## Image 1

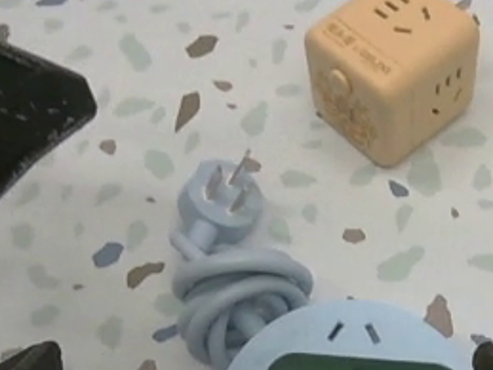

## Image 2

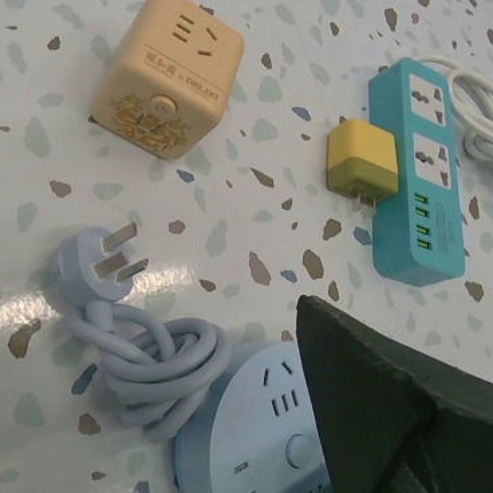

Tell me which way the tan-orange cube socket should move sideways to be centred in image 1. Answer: Left
